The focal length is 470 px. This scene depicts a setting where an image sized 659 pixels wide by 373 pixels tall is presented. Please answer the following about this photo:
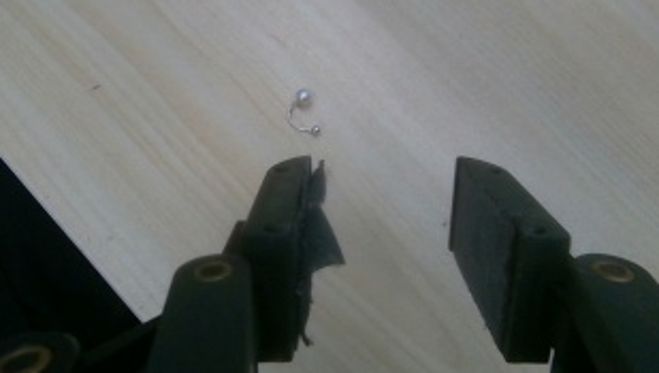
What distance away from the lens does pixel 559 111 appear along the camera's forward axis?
0.521ft

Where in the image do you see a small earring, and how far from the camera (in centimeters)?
(303, 114), 15.9 centimeters

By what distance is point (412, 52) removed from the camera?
162 mm

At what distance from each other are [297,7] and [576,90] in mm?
104

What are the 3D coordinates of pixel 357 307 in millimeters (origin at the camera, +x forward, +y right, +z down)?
(151, 9, 39)

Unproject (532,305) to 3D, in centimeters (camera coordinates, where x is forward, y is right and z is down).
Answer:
(7.5, 3.3, 1.9)

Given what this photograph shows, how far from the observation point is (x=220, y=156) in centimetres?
15.7

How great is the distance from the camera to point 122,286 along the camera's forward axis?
0.499 feet

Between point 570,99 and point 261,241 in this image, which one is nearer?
point 261,241

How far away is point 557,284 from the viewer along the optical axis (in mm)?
73

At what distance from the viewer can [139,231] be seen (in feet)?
0.506

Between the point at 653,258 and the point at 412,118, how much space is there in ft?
0.305

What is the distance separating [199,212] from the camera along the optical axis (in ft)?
0.509

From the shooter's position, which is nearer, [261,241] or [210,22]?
[261,241]

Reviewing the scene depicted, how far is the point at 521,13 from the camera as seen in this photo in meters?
0.163

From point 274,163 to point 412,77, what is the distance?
0.057 meters

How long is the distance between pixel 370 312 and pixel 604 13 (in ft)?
0.447

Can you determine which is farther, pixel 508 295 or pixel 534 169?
pixel 534 169
